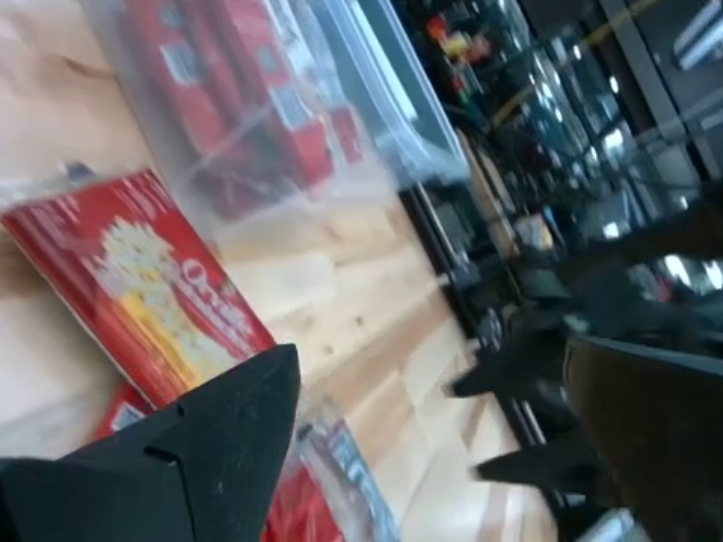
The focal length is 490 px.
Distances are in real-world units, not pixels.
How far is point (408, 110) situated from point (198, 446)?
0.37 m

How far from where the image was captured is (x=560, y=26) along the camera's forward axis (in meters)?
4.03

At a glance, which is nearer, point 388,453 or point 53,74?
point 53,74

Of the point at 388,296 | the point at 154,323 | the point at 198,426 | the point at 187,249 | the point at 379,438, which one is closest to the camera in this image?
the point at 198,426

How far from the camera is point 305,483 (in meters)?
0.28

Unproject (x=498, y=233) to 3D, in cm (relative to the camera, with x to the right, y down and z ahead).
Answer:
(59.5, -16.3, 209.0)

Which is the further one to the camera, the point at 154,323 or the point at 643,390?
the point at 154,323

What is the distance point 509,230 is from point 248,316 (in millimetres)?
1930

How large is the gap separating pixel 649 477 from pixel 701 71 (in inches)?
193.15

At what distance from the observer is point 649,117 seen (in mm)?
3974

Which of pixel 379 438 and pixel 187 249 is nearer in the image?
pixel 187 249

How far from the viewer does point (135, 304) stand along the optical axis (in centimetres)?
22.4

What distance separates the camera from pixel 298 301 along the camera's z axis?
0.39m

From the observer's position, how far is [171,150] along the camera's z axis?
0.30 m

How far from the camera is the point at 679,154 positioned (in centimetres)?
396.6

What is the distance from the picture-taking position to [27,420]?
0.18 metres

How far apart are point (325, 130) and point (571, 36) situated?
15.025ft

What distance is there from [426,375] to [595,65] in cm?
436.1

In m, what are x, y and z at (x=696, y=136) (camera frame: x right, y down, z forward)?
(2.755, -1.106, 3.869)

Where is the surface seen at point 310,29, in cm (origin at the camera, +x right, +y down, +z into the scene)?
(-2.6, -12.2, 24.8)

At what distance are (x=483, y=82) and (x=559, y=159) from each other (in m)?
0.93

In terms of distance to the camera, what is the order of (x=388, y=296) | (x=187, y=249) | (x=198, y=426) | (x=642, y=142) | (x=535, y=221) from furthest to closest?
(x=642, y=142), (x=535, y=221), (x=388, y=296), (x=187, y=249), (x=198, y=426)

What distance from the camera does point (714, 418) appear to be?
0.06 meters
